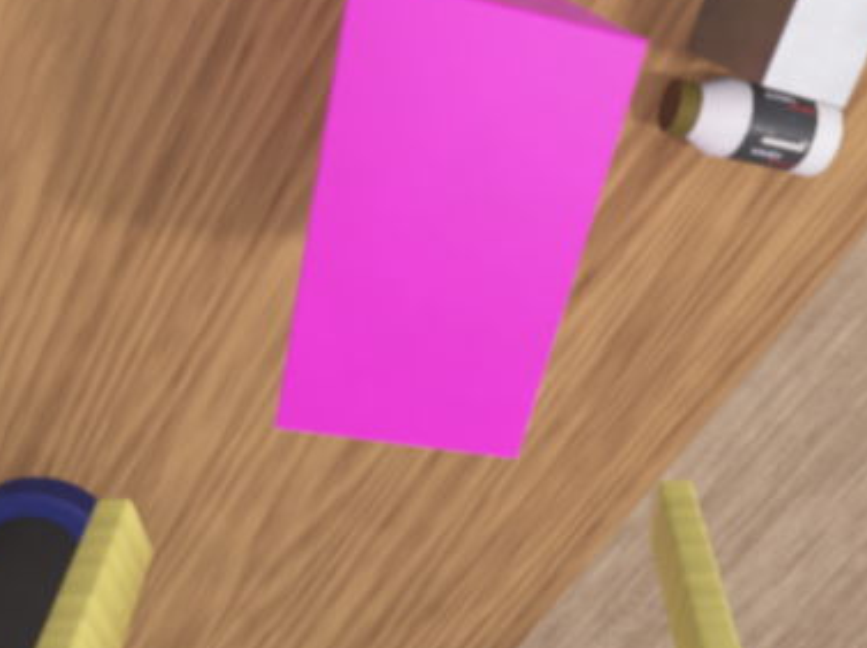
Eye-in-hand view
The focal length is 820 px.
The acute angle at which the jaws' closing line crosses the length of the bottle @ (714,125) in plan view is 15°.
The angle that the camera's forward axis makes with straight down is 28°.
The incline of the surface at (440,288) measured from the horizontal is 0°.
